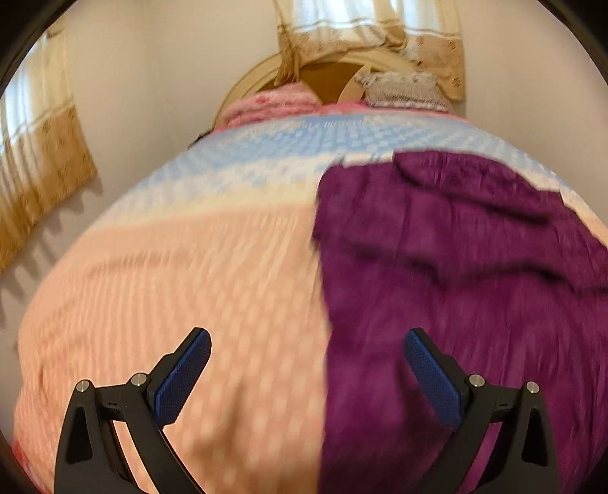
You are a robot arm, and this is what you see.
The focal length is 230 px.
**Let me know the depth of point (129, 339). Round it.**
19 cm.

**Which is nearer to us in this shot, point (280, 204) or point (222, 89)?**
Point (280, 204).

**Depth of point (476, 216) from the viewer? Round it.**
22 cm.

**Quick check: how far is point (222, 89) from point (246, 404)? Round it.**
204 cm.

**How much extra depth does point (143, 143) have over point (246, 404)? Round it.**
122 cm.

